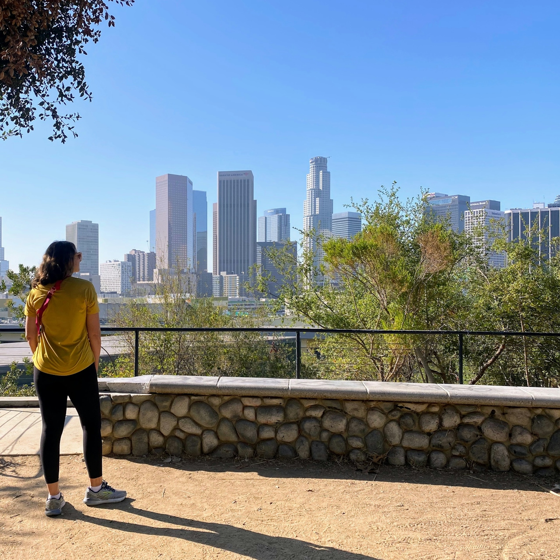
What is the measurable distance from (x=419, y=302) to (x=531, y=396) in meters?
5.03

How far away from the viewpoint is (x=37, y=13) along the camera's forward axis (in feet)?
13.1

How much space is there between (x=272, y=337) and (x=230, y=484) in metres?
6.44

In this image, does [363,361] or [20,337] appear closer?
[20,337]

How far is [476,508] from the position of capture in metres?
2.99

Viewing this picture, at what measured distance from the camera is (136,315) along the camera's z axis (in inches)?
462

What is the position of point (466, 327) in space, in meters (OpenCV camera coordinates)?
(3.96, 1.02, 9.80)

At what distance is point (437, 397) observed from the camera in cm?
361

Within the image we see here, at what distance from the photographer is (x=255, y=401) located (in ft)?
12.4

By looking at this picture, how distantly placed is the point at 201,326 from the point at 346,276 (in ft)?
15.6

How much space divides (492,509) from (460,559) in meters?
0.76

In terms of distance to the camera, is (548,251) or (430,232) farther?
(548,251)

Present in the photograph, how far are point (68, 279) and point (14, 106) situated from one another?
3.17 meters

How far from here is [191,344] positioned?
1039 cm

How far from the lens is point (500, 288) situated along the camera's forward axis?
955 cm

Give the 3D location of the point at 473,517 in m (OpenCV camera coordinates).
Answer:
(1.20, 1.47, 2.85)

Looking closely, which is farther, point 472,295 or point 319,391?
point 472,295

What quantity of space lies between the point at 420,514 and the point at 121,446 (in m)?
2.38

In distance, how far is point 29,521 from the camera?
8.94ft

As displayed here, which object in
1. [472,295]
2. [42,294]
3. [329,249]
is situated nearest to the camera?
[42,294]

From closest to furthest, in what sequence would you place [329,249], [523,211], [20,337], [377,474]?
[377,474] < [20,337] < [329,249] < [523,211]

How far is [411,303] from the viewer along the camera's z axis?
8.44 meters

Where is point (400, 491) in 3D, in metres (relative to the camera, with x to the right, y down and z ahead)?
(0.84, 1.48, 3.23)
